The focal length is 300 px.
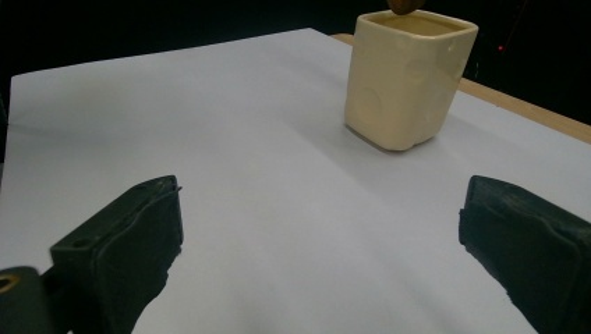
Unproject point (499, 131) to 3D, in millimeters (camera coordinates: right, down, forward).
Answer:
(227, -39, 334)

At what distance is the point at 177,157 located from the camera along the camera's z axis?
0.929ft

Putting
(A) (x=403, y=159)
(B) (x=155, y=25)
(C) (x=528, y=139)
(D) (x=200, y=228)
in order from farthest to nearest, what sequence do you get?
(B) (x=155, y=25) → (C) (x=528, y=139) → (A) (x=403, y=159) → (D) (x=200, y=228)

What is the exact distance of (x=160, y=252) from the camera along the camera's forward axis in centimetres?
7.7

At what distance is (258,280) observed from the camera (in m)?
0.19

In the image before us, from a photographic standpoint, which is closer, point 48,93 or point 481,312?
point 481,312

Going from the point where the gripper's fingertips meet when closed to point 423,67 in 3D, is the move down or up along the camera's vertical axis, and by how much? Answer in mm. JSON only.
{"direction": "up", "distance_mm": 84}

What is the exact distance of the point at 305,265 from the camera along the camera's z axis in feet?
0.65

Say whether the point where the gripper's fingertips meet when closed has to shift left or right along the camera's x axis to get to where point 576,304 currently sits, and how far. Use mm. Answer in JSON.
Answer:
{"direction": "right", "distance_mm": 46}

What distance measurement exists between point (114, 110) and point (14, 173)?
117 mm

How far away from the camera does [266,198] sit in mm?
245

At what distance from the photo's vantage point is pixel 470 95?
0.40 m

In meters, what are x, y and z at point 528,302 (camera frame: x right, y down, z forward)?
(0.054, 0.031, 0.069)

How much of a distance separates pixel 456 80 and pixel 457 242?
5.70 inches

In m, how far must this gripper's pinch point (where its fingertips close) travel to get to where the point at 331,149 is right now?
0.19

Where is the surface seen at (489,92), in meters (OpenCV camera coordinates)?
(0.292, -0.111, 0.450)

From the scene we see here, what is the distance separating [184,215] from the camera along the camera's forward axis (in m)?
0.23

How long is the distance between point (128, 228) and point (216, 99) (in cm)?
32.9

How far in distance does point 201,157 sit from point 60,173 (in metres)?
0.12

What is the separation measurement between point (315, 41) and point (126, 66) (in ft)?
1.05

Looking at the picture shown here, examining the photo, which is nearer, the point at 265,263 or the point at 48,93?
the point at 265,263

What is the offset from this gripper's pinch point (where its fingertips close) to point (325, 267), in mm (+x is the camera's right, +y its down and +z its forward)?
(11, 59, 84)

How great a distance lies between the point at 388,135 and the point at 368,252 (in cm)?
11.9

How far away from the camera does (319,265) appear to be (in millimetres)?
198

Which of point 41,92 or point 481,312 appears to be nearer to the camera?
point 481,312

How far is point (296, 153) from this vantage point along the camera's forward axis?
0.29 m

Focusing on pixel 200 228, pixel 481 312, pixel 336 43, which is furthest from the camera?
pixel 336 43
